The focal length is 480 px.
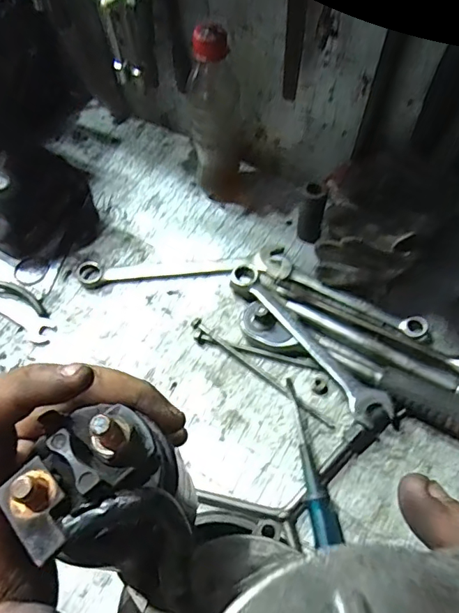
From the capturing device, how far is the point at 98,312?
507 mm

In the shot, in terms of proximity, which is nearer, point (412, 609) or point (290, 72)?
point (412, 609)

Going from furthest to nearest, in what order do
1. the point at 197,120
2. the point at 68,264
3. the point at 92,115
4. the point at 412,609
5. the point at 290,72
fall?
the point at 92,115 > the point at 68,264 > the point at 197,120 > the point at 290,72 > the point at 412,609

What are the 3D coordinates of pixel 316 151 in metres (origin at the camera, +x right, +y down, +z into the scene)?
(0.095, -0.170, 0.526)

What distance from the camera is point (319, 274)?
1.593 feet

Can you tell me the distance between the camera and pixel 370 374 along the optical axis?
43.3 centimetres

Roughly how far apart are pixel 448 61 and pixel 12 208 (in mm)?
430

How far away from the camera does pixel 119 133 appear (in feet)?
2.130

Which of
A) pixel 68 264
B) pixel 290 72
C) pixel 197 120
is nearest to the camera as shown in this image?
pixel 290 72

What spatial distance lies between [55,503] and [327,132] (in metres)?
0.456

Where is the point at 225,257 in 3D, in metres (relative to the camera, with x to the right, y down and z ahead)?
(-0.004, -0.054, 0.537)

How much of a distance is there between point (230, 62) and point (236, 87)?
0.038m

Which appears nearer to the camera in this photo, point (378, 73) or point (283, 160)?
point (378, 73)

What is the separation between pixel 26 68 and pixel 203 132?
0.911ft

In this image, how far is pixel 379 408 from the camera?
0.420 m

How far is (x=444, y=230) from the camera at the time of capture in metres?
0.495

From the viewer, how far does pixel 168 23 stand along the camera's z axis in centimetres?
49.1

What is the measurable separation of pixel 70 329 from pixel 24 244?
0.119m

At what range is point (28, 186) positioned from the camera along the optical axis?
0.516 metres

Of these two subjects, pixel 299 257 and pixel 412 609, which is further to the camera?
pixel 299 257

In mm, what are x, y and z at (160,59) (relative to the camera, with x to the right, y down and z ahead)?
(-75, -271, 528)

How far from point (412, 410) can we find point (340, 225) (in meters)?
0.190

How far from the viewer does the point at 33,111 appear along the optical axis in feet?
2.110
